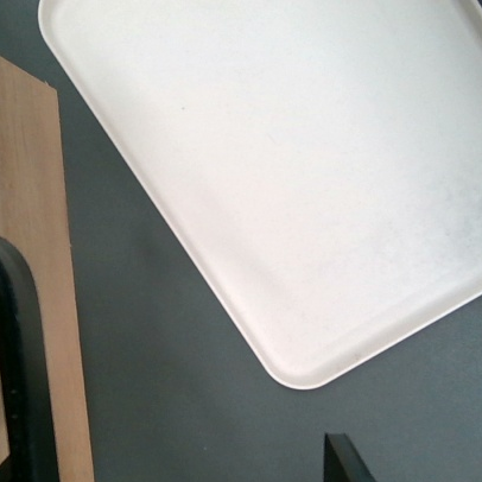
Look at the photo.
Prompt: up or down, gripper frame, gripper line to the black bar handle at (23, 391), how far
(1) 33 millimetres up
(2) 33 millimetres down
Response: (1)

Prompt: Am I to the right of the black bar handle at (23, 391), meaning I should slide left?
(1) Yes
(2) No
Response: (1)

